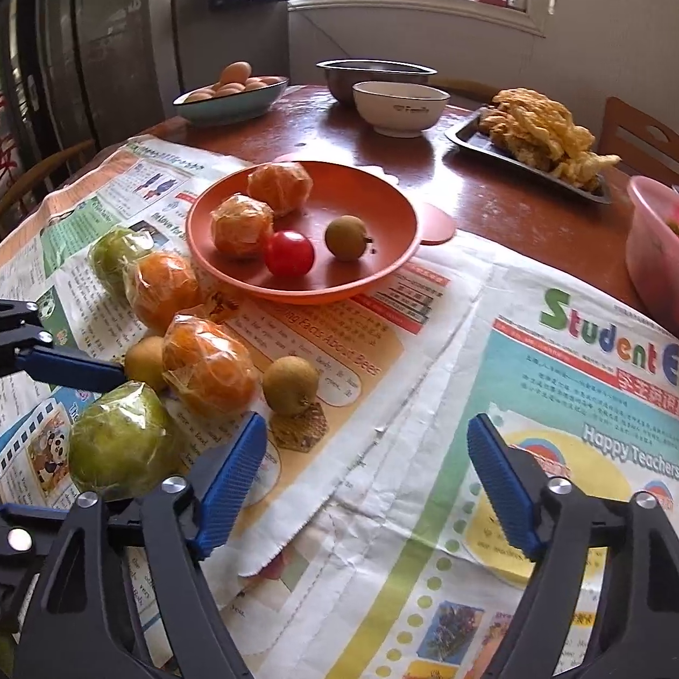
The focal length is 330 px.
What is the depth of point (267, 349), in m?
0.155
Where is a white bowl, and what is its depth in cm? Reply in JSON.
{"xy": [396, 109], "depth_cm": 29.4}
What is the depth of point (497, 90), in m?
0.833
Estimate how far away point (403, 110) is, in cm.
29.3
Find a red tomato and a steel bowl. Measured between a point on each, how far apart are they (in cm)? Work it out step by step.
Red tomato: at (288, 255), depth: about 16.4 cm
Steel bowl: at (342, 72), depth: about 35.8 cm
Difference across the image: about 33.0 cm
Depth difference = 35.8 - 16.4 = 19.4 cm
Distance = sqrt(difference across the image^2 + depth difference^2) = sqrt(33.0^2 + 19.4^2) = 38.3 cm
